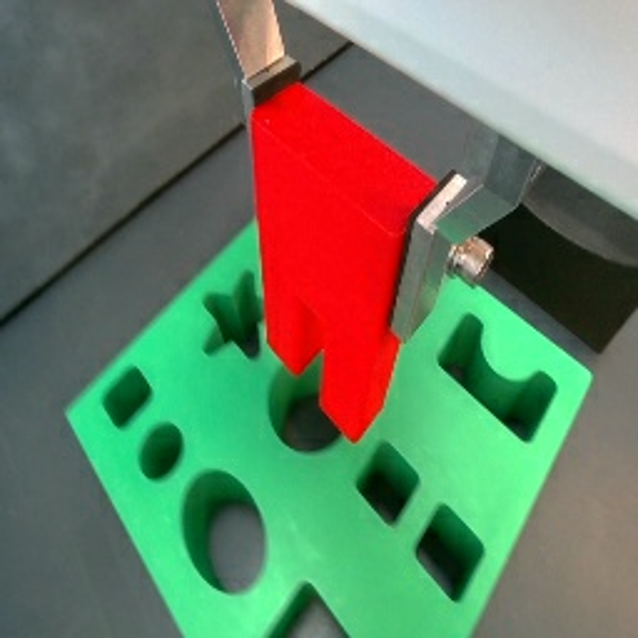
The camera is separated from pixel (x=150, y=63) by 38.3 cm.
Subtracting the depth of pixel (x=270, y=73) from that of pixel (x=198, y=120) gives 27.3 cm.
The distance from the camera to pixel (x=280, y=272) is 16.3 cm.
Between pixel (x=270, y=165) and pixel (x=163, y=297), the object deeper in the scene is pixel (x=163, y=297).
Pixel (x=454, y=571) is at a depth of 23.2 cm.
